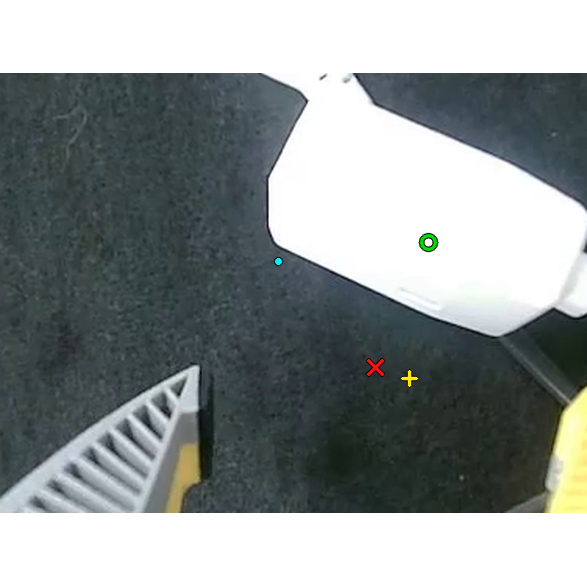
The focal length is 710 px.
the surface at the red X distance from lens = 0.146 m.
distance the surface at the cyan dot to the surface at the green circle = 0.044 m.
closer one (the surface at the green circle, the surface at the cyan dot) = The surface at the green circle.
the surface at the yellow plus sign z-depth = 0.145 m.
